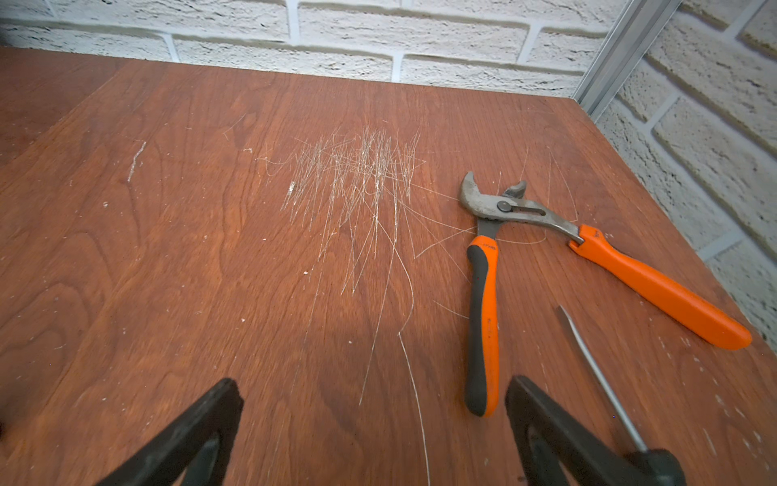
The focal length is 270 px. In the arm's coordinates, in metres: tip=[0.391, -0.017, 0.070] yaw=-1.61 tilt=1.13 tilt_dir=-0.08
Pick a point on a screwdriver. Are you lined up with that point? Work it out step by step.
Screwdriver: at (601, 379)
Where the gripper would land, going straight down: (369, 418)
Gap right in the image ≈ 0.133 m
Gap up in the image ≈ 0.019 m
Image right, in the arm's axes = (cos(yaw), sin(yaw)) = (cos(-1.61), sin(-1.61)) = (-0.039, -0.999)
Image up, in the arm's axes = (-sin(yaw), cos(yaw)) = (0.999, -0.039)
Move = gap right × image right + gap up × image up = 0.133 × (-0.039, -0.999) + 0.019 × (0.999, -0.039) = (0.014, -0.134) m
Goal = tip + move = (0.391, -0.017) + (0.014, -0.134) = (0.405, -0.151) m
Distance to move = √(0.014² + (-0.134)²) = 0.135 m
Lined up (within 0.02 m)? 0.135 ≥ 0.02, so no
